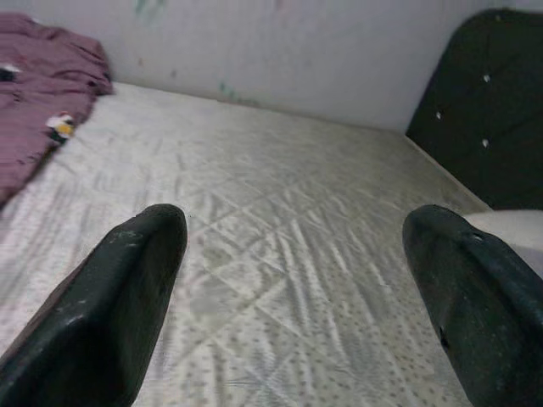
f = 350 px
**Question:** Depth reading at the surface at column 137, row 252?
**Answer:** 7.1 centimetres.

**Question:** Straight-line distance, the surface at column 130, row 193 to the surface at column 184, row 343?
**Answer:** 36.5 centimetres.

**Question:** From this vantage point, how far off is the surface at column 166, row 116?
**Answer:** 107.6 centimetres.

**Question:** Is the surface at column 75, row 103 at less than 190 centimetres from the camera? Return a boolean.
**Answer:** True

